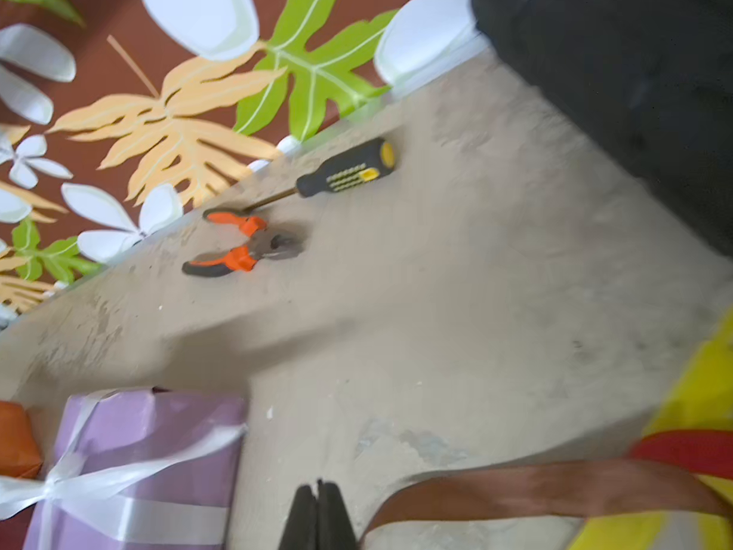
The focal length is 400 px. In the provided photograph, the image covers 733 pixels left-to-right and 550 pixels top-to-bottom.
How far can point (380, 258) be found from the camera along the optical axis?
298 millimetres

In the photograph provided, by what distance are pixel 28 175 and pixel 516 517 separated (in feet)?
1.849

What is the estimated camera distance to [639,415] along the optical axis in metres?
0.197

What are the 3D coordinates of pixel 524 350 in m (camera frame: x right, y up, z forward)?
(0.083, -0.038, 0.230)

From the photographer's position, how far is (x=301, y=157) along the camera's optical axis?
391 millimetres

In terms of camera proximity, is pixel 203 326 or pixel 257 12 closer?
pixel 257 12

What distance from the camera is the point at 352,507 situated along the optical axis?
0.793ft

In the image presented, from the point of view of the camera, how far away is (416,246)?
28.7 cm

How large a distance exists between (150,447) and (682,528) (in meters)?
0.268

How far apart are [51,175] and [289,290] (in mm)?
344

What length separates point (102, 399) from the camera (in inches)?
10.56

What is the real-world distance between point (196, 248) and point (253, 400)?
0.196 meters

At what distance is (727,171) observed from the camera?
0.162 m

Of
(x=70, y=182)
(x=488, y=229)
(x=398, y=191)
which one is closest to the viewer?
(x=488, y=229)

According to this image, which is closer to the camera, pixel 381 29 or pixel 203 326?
pixel 381 29

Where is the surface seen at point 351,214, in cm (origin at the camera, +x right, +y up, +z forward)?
(-1.4, 4.6, 32.8)

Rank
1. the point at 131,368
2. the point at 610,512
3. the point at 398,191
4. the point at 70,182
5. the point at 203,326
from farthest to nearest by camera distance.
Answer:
the point at 70,182
the point at 131,368
the point at 203,326
the point at 398,191
the point at 610,512

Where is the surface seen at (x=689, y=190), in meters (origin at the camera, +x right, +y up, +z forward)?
(0.129, 0.032, 0.183)

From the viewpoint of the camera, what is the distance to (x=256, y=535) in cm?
26.5

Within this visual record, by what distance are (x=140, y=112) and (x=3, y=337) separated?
1.893 feet

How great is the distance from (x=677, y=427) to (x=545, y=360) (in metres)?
0.055

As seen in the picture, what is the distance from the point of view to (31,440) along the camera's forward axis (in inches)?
17.72

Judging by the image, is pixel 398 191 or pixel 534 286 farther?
pixel 398 191
